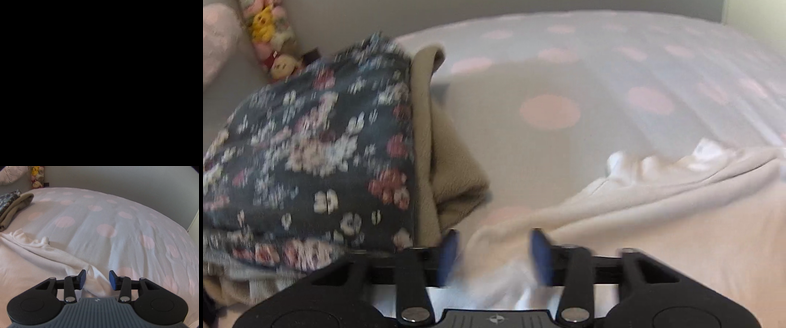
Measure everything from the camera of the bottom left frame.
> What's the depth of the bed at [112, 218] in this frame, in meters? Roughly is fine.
About 0.37 m.
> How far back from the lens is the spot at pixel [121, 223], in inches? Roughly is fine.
About 14 in.
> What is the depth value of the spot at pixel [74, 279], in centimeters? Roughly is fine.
About 9 cm.
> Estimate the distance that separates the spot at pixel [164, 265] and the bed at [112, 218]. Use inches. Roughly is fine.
About 11 in.
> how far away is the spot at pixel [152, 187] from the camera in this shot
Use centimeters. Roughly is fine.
About 103 cm.
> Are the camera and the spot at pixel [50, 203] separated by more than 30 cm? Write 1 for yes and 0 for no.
1
